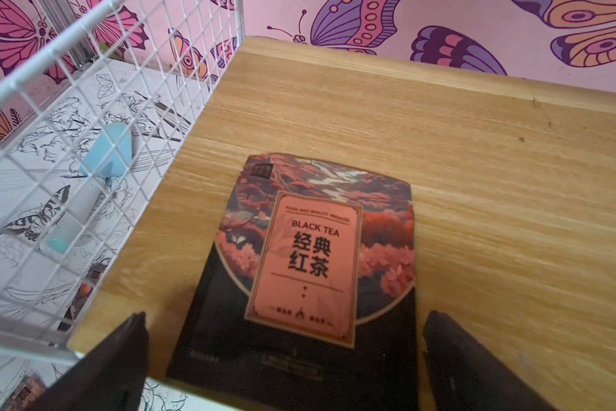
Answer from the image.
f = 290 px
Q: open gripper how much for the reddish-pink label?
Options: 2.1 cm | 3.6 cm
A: 3.6 cm
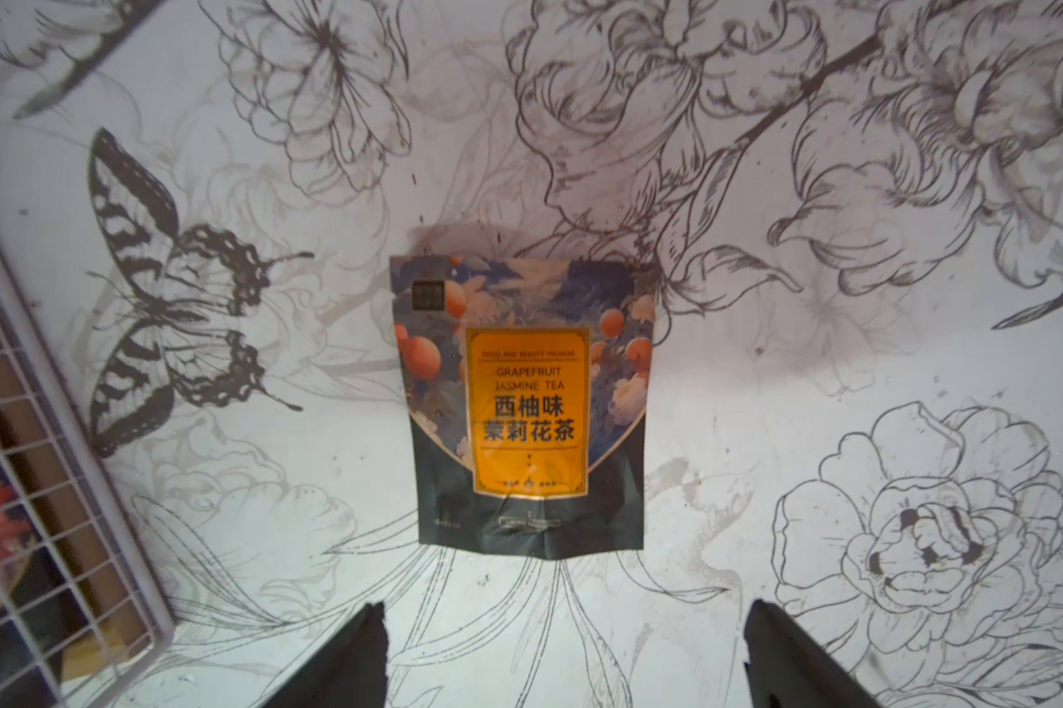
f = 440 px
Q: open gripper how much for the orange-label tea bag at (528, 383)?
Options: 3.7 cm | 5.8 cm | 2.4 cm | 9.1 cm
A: 3.7 cm
